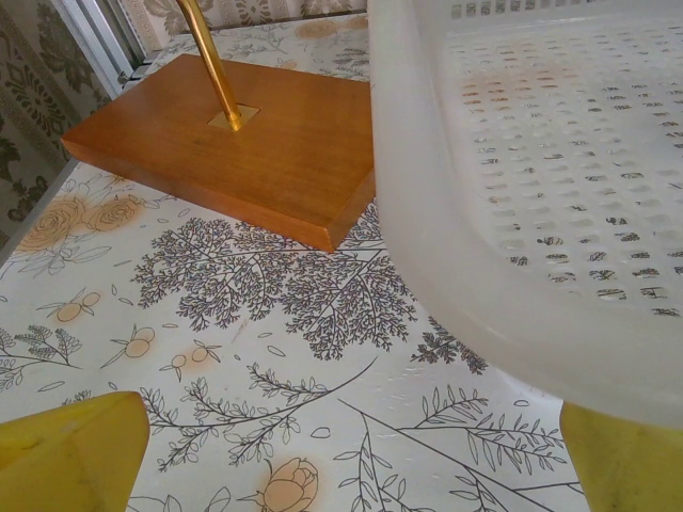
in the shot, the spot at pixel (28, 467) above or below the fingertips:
Below
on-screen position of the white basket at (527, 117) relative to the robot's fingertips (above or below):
Above
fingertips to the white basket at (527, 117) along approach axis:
18.1 cm
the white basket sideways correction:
Right 10.3 cm
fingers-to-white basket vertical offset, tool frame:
Up 4.0 cm
